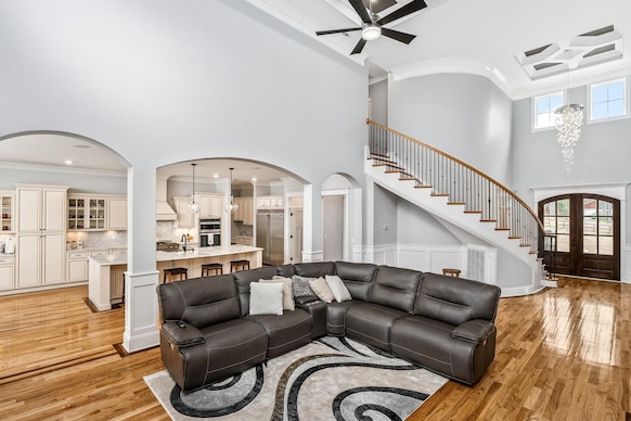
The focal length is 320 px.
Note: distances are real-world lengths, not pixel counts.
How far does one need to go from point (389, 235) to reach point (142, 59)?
5823 mm

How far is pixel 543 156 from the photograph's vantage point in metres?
8.87

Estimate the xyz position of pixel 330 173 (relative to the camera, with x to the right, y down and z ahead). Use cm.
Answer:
(28, -73, 620)

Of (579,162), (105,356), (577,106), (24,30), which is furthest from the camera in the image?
(579,162)

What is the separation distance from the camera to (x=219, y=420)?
8.33ft

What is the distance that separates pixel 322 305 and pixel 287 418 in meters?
1.78

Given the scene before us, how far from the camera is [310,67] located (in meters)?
5.83

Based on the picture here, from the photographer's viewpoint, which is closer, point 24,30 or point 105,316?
point 24,30

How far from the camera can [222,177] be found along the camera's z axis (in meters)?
9.51

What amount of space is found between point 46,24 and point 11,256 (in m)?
5.82

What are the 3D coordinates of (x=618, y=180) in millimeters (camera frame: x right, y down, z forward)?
(7376, -721, 7824)

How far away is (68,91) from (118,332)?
322 cm

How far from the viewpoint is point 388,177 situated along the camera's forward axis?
267 inches

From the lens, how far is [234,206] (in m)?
8.16

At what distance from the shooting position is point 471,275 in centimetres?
678

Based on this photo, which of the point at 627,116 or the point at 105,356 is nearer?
the point at 105,356

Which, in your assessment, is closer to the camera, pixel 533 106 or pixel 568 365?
pixel 568 365

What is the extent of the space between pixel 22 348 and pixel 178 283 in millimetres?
2314

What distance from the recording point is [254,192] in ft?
35.7

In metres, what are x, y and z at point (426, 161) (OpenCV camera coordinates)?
(2.53, -1.12, 7.26)

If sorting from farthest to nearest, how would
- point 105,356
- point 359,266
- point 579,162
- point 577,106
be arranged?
point 579,162 > point 577,106 > point 359,266 > point 105,356

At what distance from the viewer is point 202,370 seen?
9.61 feet

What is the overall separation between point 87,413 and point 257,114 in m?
4.17
